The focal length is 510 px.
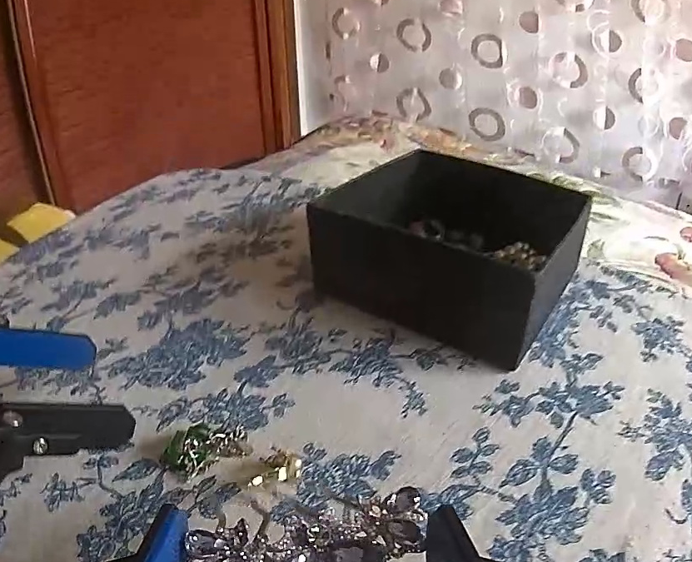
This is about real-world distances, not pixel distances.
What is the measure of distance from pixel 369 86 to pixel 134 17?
1.45 meters

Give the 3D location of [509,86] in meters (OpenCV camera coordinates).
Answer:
(0.670, -0.829, 1.948)

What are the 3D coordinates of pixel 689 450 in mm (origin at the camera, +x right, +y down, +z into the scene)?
(167, 70, 196)

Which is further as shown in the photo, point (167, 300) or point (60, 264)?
point (60, 264)

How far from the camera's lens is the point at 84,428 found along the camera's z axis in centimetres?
15.6

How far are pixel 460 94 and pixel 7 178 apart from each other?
178.1cm

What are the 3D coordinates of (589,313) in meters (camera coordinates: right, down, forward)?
(0.148, 0.014, 0.287)

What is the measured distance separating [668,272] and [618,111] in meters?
1.15

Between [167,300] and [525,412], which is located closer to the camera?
[525,412]

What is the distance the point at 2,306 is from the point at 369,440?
28.2 cm

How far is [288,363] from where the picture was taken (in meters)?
0.25

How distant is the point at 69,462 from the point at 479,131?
2166 mm

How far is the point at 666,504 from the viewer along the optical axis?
172 mm

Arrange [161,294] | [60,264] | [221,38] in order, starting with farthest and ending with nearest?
[221,38], [60,264], [161,294]

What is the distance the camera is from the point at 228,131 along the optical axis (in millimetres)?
1310

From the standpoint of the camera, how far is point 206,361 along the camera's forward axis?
252mm

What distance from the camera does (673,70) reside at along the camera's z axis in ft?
5.11

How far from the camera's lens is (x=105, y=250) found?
14.58 inches

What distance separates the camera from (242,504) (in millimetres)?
179

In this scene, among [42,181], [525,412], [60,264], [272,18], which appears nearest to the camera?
[525,412]

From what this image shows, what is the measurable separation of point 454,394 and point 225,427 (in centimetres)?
10.6

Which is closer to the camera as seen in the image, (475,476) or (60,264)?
(475,476)

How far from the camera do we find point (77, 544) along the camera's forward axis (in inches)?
6.28
